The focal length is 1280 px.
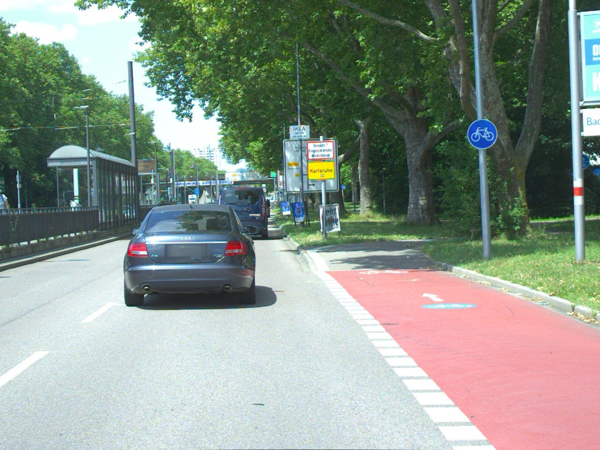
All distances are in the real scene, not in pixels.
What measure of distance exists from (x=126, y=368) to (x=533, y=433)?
429 cm

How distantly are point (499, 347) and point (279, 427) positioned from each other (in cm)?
476

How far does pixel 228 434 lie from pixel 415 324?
7185mm

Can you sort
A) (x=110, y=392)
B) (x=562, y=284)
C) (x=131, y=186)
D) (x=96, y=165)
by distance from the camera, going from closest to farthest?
(x=110, y=392) → (x=562, y=284) → (x=96, y=165) → (x=131, y=186)

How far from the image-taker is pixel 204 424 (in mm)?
8600

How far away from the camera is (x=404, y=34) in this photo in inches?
1452

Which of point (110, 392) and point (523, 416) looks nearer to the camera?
point (523, 416)

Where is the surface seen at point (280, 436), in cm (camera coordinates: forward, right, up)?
(819, -13, -134)

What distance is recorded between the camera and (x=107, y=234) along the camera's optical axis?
4639 centimetres

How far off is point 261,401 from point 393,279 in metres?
13.9

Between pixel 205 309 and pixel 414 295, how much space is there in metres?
3.71

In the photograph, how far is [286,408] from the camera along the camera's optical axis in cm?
919

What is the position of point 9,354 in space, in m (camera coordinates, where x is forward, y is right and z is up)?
(12.51, -2.83, -1.25)

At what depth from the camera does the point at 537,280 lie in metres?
20.1

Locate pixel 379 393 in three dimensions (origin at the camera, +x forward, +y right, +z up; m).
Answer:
(9.85, 0.61, -1.29)

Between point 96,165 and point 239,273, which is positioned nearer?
point 239,273

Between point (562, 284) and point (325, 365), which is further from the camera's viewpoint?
point (562, 284)

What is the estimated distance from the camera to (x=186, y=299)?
62.6 ft

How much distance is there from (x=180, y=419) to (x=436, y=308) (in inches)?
347

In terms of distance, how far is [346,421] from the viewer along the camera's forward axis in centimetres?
875

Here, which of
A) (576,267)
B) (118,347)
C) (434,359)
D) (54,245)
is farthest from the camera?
(54,245)

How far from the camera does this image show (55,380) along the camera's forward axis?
10.7 meters

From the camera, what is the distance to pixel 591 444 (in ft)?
26.1
